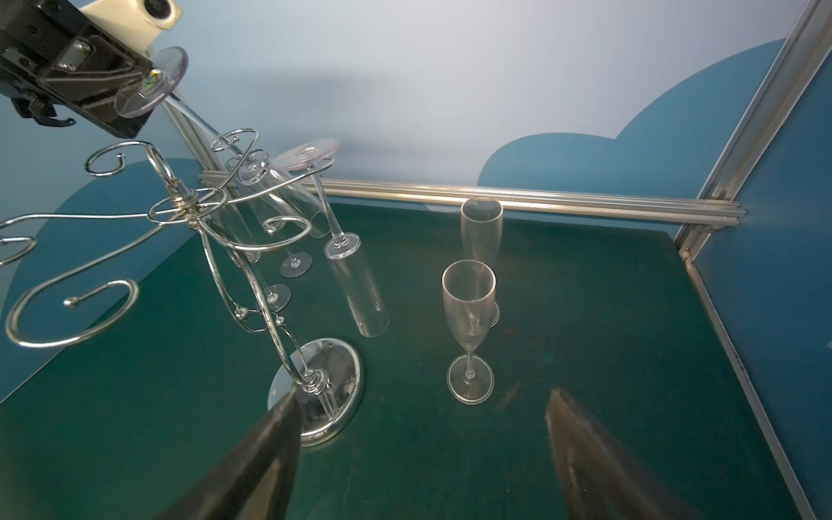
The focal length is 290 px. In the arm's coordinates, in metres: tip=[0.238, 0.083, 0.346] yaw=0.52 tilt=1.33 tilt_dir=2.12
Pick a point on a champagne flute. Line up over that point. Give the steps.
Champagne flute: at (469, 282)
Where the gripper would land: below the image
Offset right in the image ≈ 0.042 m
Offset up in the image ≈ 0.172 m
Image right, in the arm's axes = (cos(yaw), sin(yaw)) = (cos(0.52), sin(0.52)) = (0.868, 0.497)
Image up, in the arm's axes = (-sin(yaw), cos(yaw)) = (-0.497, 0.868)
Move = offset right × image right + offset up × image up = 0.042 × (0.868, 0.497) + 0.172 × (-0.497, 0.868) = (-0.049, 0.170) m
Target = tip + move = (0.238, 0.083) + (-0.049, 0.170) = (0.189, 0.253) m
Distance to move = √((-0.049)² + 0.170²) = 0.177 m
Lined up already (within 0.02 m)? 0.177 ≥ 0.02, so no
